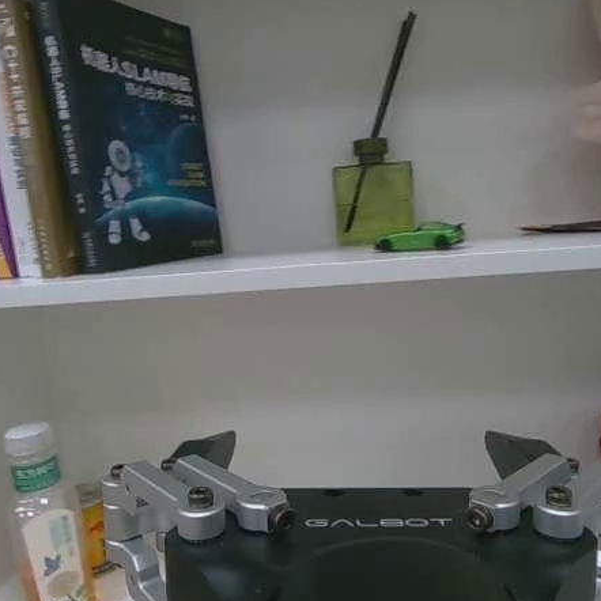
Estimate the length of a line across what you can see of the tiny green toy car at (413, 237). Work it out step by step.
Actual size ≈ 7.6 cm
Endpoints: (376, 241), (464, 233)
Apparent size = √((464 - 376)² + (241 - 233)²) = 88 px
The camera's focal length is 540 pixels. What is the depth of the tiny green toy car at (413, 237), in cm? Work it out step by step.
Depth = focal length × actual size / apparent size = 540 × 7.6 / 88 = 46.6 cm
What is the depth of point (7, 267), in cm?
50.2
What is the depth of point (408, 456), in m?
0.707
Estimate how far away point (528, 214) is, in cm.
63.9
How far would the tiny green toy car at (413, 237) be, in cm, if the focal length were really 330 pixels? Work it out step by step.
Depth = focal length × actual size / apparent size = 330 × 7.6 / 88 = 28.5 cm
